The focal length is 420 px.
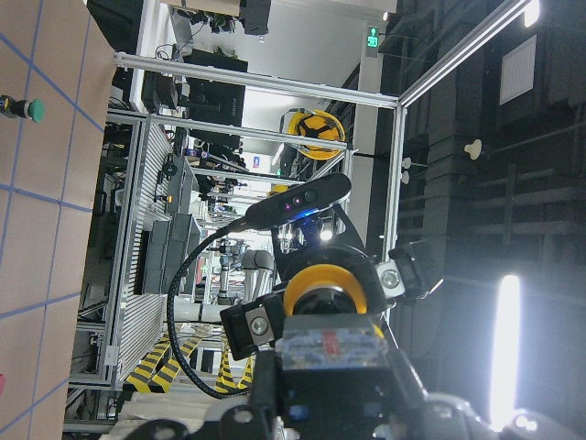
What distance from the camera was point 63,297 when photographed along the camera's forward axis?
43.56 inches

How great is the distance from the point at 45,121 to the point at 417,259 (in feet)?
3.021

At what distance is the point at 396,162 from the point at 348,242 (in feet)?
3.714

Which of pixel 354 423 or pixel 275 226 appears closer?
pixel 354 423

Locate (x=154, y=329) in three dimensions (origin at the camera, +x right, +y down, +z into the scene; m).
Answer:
(-0.829, 0.633, 2.495)

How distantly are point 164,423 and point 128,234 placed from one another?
1757 mm

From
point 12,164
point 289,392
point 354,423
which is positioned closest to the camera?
point 354,423

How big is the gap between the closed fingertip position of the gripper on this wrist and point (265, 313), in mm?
61

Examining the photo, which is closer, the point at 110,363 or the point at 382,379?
the point at 382,379

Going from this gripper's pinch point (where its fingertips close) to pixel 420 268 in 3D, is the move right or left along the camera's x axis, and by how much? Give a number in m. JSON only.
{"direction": "right", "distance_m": 0.052}

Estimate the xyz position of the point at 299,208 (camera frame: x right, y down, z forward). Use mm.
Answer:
(3, -10, 318)

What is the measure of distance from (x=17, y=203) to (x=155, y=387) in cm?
125.2

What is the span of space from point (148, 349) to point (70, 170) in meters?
1.576

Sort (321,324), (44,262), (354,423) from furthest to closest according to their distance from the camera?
1. (44,262)
2. (321,324)
3. (354,423)

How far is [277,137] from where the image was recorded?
1.908 metres

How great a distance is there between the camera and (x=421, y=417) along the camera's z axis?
11.0 centimetres

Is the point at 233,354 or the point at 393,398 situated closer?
the point at 393,398

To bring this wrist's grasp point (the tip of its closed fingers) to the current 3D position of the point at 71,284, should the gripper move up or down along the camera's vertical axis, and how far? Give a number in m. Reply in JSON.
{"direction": "down", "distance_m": 0.114}

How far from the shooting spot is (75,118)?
104.9 cm

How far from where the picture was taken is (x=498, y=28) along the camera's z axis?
88.6 centimetres

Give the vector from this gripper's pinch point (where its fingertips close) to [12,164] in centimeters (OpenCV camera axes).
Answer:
(-53.6, -16.3, 62.2)

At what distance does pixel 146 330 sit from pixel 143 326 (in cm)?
7.4

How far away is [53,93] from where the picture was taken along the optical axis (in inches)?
35.99

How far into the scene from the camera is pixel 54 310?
1.055 metres

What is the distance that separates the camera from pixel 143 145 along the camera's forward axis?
1.804 meters

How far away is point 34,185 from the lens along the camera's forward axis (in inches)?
34.52

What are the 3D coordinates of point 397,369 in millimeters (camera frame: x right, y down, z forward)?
(30, 43, 125)
